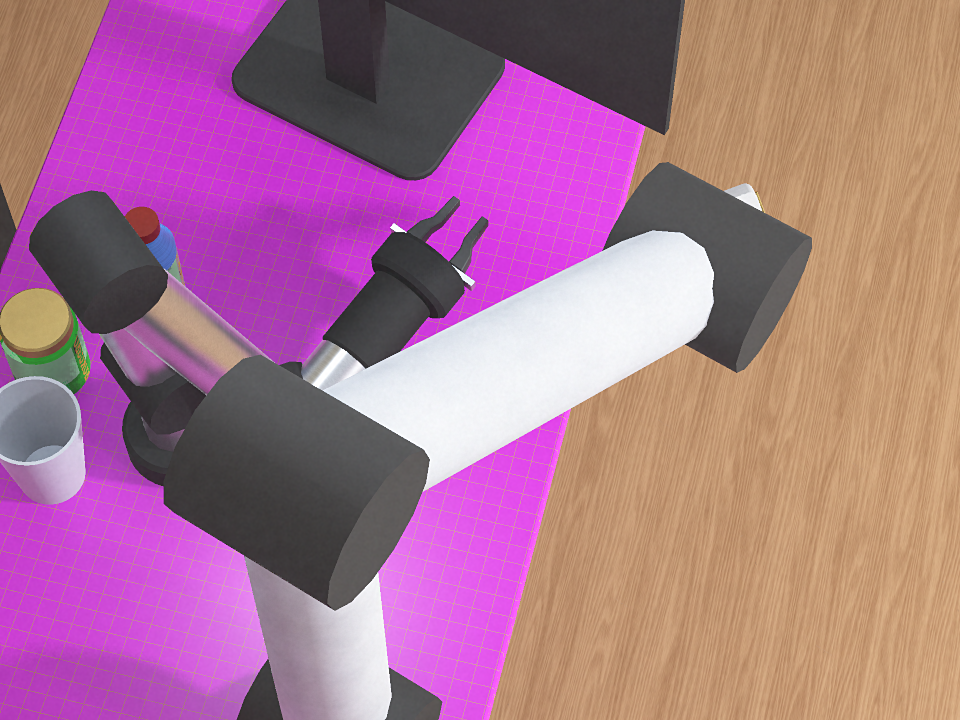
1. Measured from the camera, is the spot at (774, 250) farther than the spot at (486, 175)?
No.
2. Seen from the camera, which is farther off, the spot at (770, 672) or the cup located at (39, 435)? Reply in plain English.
The farther one is the spot at (770, 672).
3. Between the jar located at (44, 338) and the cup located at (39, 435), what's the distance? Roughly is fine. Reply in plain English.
roughly 0.1 meters
